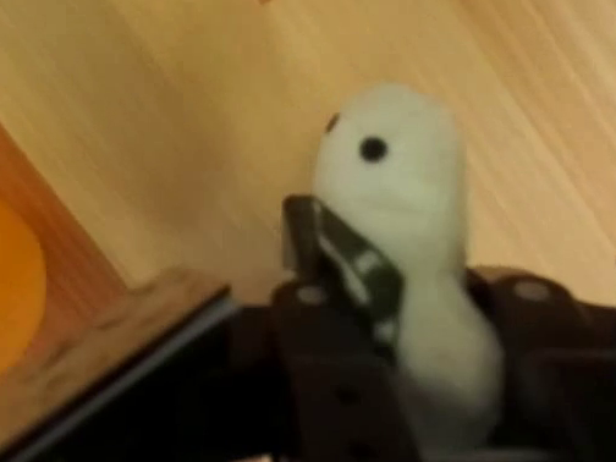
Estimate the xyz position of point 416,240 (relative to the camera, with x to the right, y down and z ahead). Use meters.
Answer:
(0.017, 0.001, 0.144)

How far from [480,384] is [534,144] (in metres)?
0.109

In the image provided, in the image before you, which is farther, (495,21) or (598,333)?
(495,21)

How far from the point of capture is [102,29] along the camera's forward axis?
0.653 feet

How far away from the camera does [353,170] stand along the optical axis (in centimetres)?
15.0

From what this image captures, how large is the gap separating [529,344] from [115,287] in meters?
0.124

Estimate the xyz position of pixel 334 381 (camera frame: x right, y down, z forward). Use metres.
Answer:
(0.003, 0.017, 0.102)

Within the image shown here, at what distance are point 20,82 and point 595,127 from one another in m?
0.132

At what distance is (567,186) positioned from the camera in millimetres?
214

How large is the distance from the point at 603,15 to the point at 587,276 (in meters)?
0.061

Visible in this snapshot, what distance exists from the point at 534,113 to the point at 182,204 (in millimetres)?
83

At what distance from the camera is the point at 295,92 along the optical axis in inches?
8.08

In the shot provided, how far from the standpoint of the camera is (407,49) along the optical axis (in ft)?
0.667

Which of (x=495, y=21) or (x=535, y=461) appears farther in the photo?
(x=495, y=21)

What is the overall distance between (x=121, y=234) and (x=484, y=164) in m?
0.087

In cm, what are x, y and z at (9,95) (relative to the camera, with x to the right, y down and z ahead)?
(-7.0, -3.2, 20.3)

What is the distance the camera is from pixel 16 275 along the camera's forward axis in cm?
18.6

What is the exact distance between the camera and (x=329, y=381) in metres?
0.102

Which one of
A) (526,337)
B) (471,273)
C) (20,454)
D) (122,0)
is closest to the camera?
(20,454)

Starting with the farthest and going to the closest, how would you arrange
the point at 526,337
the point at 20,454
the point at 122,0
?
the point at 122,0 > the point at 526,337 > the point at 20,454

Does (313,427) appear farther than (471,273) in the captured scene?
No

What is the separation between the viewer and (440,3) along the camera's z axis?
0.200 metres

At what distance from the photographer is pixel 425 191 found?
147mm
